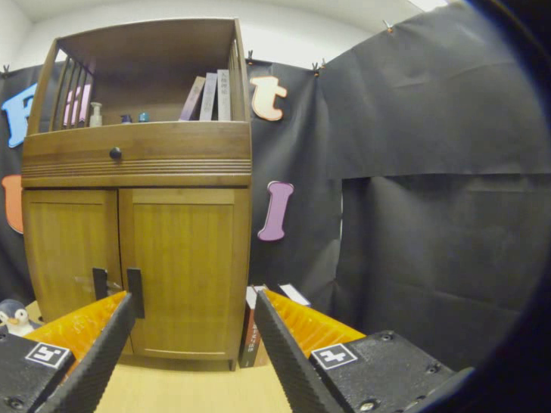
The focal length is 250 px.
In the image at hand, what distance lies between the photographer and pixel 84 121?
0.650m

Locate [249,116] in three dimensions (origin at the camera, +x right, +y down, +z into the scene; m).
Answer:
(-0.049, -0.235, 0.522)

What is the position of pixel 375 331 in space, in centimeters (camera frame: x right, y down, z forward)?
(47.9, 58.0, 84.7)

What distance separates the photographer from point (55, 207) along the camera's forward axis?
38.1 cm

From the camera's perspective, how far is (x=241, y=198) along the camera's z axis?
19.78 inches

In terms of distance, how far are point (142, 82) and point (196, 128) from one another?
2.017 feet

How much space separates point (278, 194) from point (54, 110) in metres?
1.011

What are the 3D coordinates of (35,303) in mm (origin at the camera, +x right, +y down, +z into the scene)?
(-973, 520, 568)

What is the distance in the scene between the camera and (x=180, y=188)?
468 mm

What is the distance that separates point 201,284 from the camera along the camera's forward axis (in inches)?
19.57

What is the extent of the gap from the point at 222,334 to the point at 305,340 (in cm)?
53.8

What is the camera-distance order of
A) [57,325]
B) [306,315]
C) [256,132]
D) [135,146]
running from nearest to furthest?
1. [57,325]
2. [306,315]
3. [135,146]
4. [256,132]

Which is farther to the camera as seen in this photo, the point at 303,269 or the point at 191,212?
the point at 303,269

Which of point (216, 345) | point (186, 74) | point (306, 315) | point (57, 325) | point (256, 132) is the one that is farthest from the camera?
point (256, 132)

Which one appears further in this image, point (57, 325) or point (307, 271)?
point (307, 271)

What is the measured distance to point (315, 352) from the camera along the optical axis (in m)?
0.084

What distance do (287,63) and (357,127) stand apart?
0.624 m

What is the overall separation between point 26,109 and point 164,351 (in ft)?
4.248

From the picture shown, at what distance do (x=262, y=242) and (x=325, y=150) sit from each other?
0.644 meters

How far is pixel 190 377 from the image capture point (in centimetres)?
52.0

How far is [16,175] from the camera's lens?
58.4 cm

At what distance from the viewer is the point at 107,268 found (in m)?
0.434

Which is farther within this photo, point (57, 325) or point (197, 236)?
point (197, 236)
